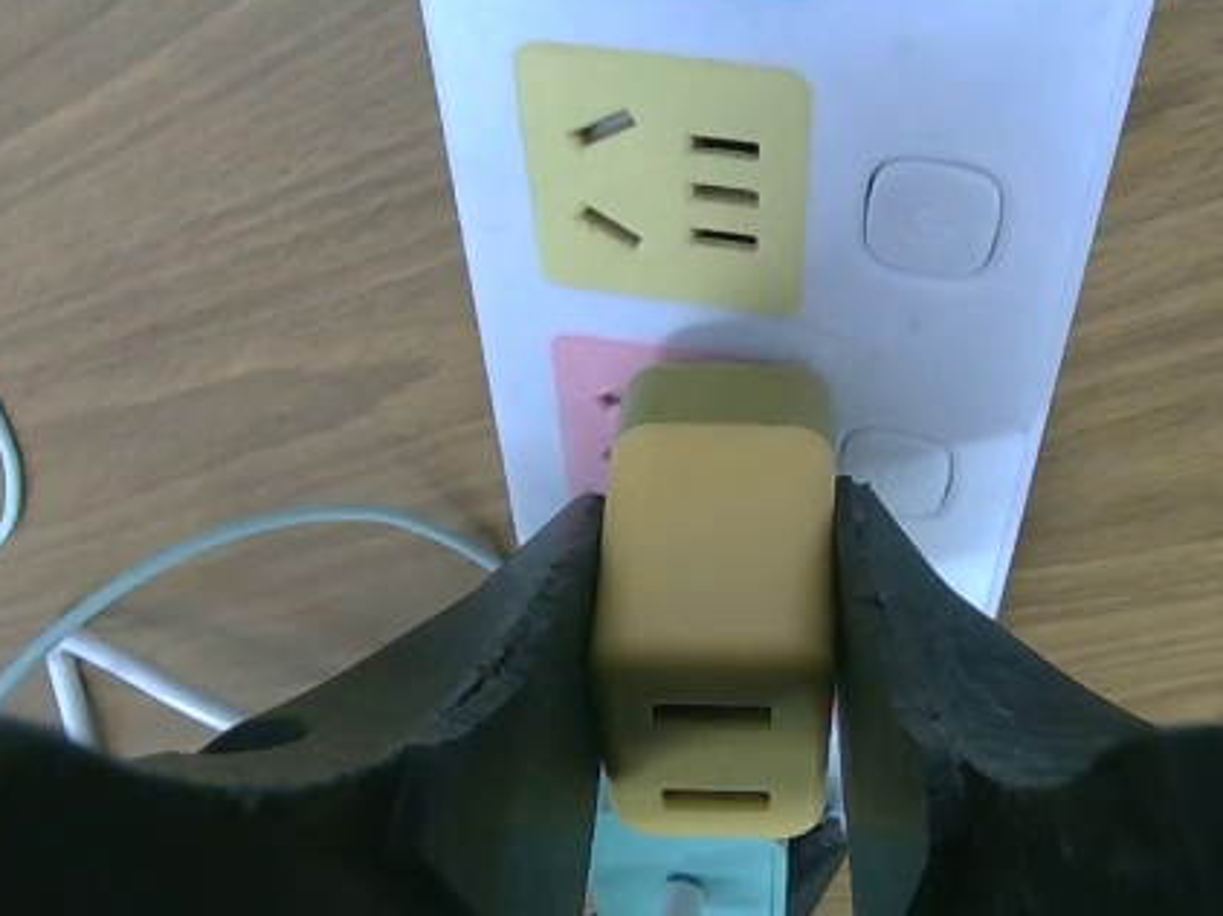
Q1. Distance from the yellow plug @ (717, 584) to the socket @ (665, 157)?
a. 19 mm b. 12 mm c. 29 mm d. 45 mm
A1. d

Q2. Planning a pinch grasp on the socket @ (665, 157): how wide is it?
a. 30 mm b. 47 mm
A2. a

Q3. What's the range from the camera to the socket @ (665, 157)?
a. 62 mm b. 121 mm
A3. b

